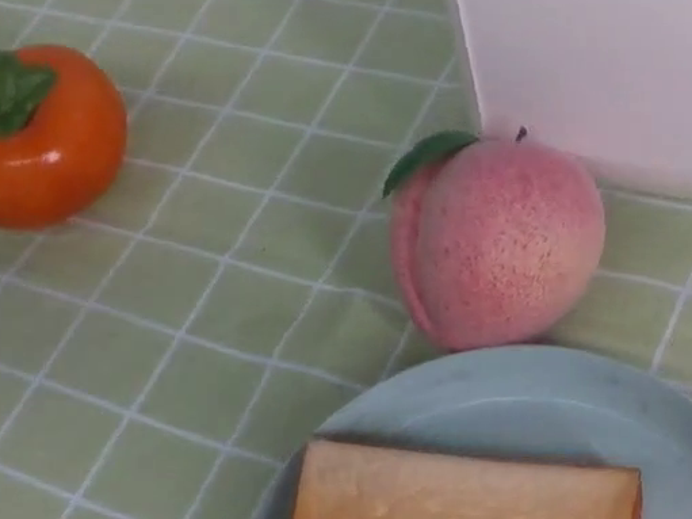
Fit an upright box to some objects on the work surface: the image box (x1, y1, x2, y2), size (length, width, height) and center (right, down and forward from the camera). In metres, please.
1. pink peach: [390, 140, 605, 351], [0.074, 0.048, 0.074], [0.057, 0.004, 0.439] m

